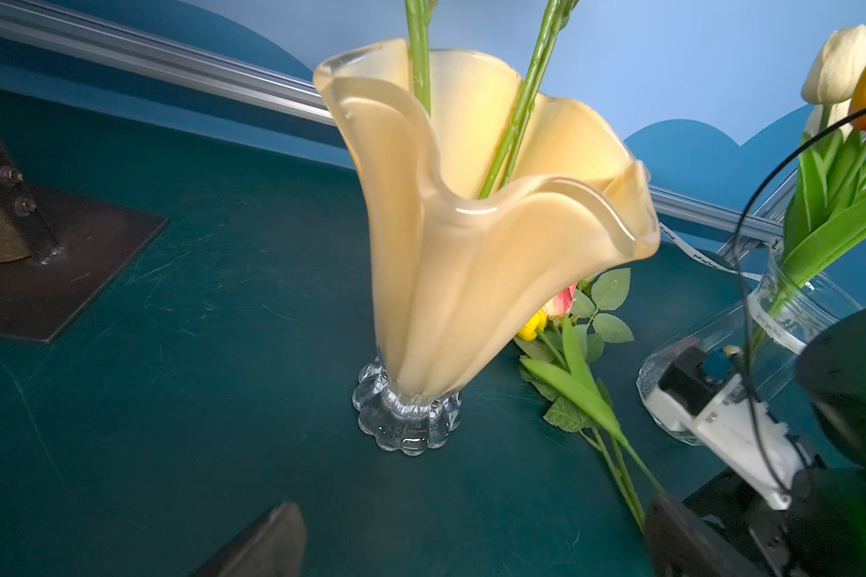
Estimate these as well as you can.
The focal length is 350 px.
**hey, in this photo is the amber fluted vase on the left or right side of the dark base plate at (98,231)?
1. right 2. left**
1

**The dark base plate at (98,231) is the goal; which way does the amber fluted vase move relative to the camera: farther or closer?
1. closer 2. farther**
2

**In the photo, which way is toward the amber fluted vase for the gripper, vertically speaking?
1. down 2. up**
2

